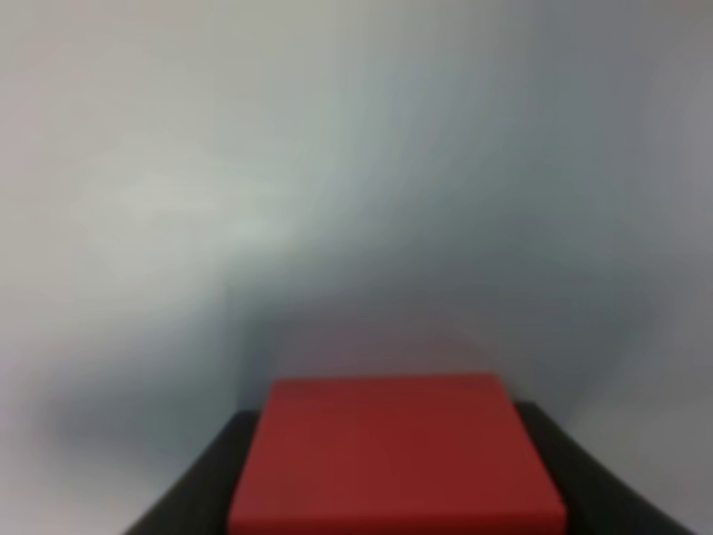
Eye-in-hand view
[request] What's the depth of the surface at <344, 25> in this frame (centimeters)? Roughly is fine. Format: JSON
[reply] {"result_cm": 8}
[request] What depth does the camera see the surface at <154, 135> at (centimeters)? Roughly is fine. Format: JSON
[reply] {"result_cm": 9}
[request] please estimate depth for the surface at <18, 187>
In centimeters, please. Roughly is fine. Format: JSON
[reply] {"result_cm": 9}
[request] The surface at <128, 176> — depth (centimeters)? Roughly is fine. Format: JSON
[reply] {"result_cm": 9}
[request] I want to know how far the surface at <404, 38> is from the camera. In centimeters, please. Roughly is fine. Format: JSON
[reply] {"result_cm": 8}
[request] If I'm looking through this camera, how far away is the surface at <222, 343> (centimeters)? Roughly is fine. Format: JSON
[reply] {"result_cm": 10}
[request] Depth reading at the surface at <296, 165> (centimeters)? Roughly is fine. Format: JSON
[reply] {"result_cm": 9}
